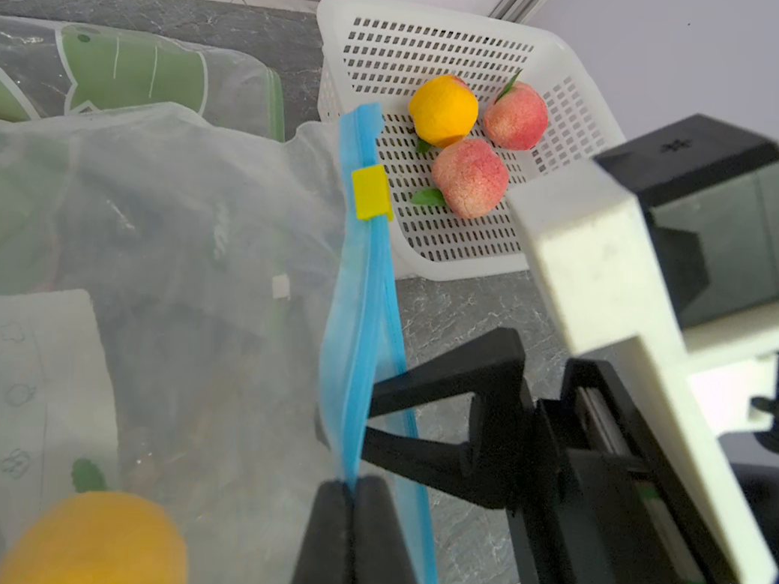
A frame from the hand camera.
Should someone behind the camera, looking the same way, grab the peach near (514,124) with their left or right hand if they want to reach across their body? left
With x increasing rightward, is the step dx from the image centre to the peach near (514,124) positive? yes
